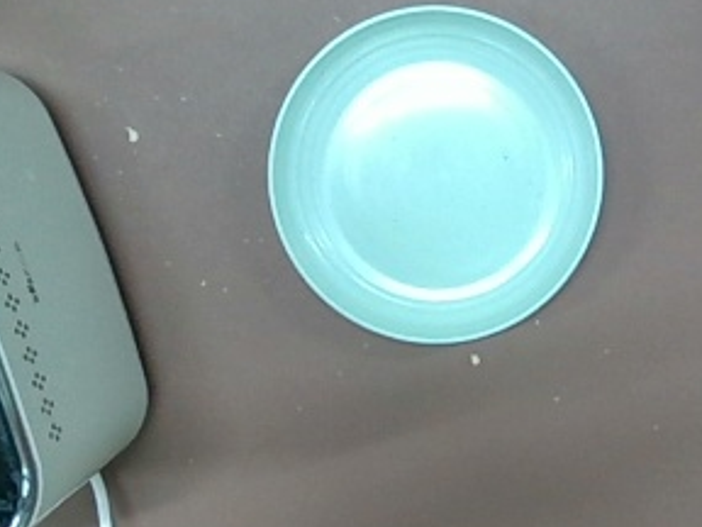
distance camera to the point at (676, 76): 56 cm
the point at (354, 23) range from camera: 58 cm
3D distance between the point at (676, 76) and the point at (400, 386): 26 cm
